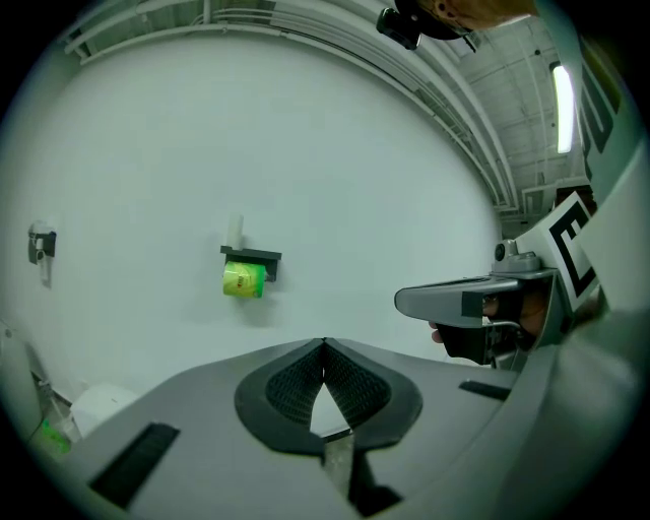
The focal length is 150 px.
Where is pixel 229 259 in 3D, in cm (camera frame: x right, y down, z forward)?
(-29.7, -0.4, 43.4)

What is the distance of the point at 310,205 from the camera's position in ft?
1.741

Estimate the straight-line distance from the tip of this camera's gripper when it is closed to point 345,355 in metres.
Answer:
0.031

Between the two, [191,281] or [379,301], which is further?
[379,301]

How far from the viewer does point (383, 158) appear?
665 mm

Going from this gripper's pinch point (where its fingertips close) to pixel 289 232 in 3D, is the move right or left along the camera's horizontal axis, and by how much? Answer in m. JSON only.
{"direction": "left", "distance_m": 0.124}

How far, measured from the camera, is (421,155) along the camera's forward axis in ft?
2.637

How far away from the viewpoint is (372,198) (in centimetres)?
63.4

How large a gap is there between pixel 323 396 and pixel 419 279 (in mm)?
763

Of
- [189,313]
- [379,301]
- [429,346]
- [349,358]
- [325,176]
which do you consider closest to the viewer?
[349,358]

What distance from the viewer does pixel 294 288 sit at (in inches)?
20.30

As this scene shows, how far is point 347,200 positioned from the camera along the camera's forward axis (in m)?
0.587

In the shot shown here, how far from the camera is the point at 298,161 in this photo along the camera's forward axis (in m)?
0.508

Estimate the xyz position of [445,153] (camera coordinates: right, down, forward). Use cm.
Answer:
(105.0, -93.0, 96.3)

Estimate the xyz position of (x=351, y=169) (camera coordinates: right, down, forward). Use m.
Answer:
(0.118, -0.393, 0.594)

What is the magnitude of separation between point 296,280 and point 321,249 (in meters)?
0.144

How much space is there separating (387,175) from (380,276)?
500 millimetres

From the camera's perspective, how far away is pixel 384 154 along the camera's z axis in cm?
66.9

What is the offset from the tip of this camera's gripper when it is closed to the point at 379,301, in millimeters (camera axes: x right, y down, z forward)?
(240, 129, 547)

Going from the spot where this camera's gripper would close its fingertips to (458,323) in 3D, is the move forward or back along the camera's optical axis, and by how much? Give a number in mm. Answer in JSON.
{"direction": "back", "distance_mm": 36}

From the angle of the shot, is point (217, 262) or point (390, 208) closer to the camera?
point (217, 262)

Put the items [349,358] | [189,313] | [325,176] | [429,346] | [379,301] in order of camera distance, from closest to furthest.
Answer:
[349,358], [189,313], [325,176], [379,301], [429,346]

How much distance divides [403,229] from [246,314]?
77.7 cm

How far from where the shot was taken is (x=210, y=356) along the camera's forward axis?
403mm

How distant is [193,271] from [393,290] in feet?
2.630

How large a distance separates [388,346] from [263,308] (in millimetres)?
641

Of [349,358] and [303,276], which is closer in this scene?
[349,358]
